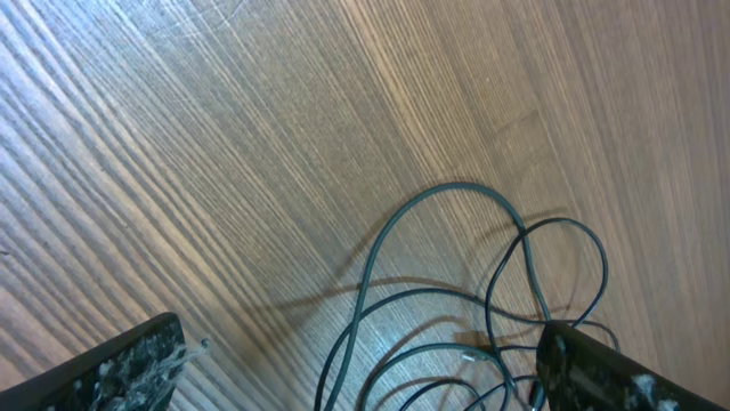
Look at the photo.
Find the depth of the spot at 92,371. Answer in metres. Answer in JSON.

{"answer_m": 0.065}

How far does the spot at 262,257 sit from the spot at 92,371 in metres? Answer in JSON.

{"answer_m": 0.146}

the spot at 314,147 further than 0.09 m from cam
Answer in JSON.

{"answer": true}

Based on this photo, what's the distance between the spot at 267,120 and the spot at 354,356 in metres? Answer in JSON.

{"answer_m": 0.161}

